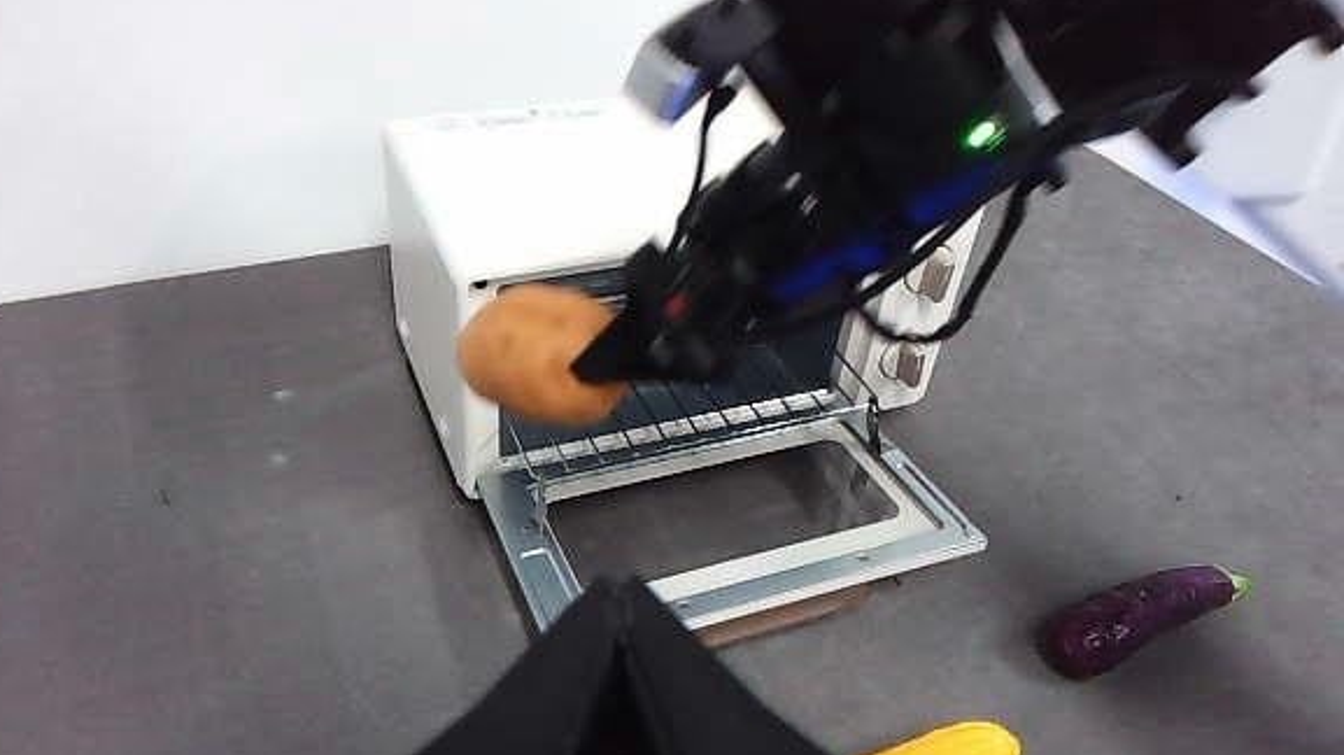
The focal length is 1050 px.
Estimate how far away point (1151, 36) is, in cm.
33.9
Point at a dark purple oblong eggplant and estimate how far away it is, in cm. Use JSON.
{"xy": [1093, 634], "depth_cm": 62.9}
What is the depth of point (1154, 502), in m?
0.77
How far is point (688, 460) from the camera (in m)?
0.72
